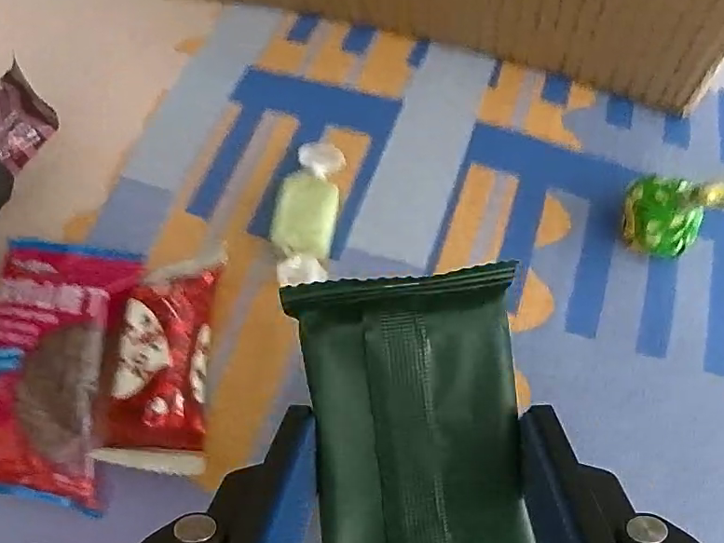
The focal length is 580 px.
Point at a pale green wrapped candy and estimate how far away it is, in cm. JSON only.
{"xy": [302, 211], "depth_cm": 16.3}
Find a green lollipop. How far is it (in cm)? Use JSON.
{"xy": [668, 211], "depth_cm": 15.4}
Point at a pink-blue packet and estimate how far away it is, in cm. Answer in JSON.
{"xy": [39, 371], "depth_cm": 13.6}
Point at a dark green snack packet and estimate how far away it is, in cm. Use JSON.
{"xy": [426, 454], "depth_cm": 11.2}
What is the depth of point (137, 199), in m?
0.178
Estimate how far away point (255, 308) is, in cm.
16.4
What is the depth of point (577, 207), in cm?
17.8
